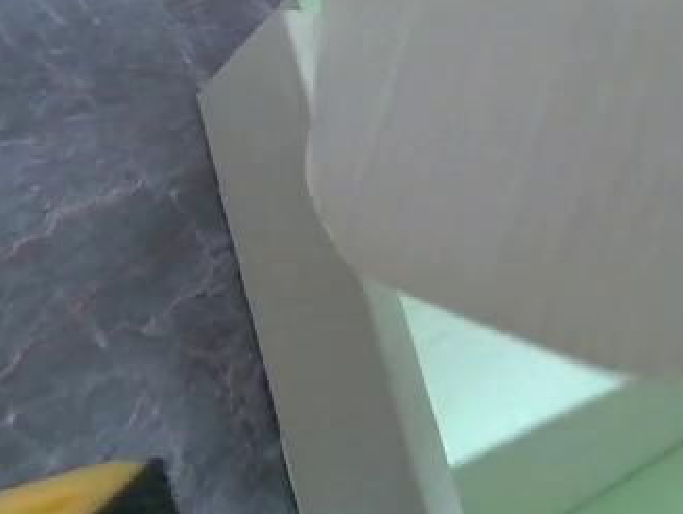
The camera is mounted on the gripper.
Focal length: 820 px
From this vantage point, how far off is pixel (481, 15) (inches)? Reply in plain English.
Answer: The depth of pixel (481, 15) is 3 in.
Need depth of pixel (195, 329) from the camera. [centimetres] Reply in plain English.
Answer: Seen from the camera, pixel (195, 329) lies at a depth of 14 cm.
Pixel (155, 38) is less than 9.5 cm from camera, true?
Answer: No.
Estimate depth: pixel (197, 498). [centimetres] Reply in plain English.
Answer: In this image, the depth of pixel (197, 498) is roughly 14 cm.
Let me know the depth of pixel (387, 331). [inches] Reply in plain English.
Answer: Pixel (387, 331) sits 4 in from the camera.
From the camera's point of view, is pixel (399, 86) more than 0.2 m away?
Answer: No.
